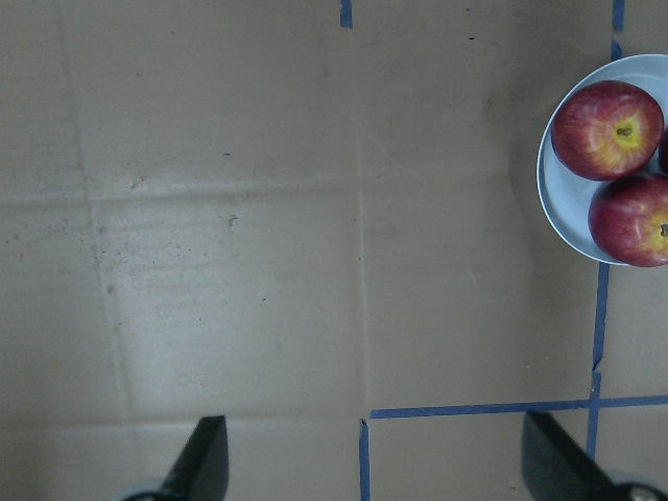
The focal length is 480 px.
how far do the fingers have to go forward to get to the plate at (565, 192)
A. 6.5 inches B. 19.8 inches C. 11.3 inches D. 34.8 inches
C
To grab the plate at (565, 192), do I steer left or right?
A. left B. right
B
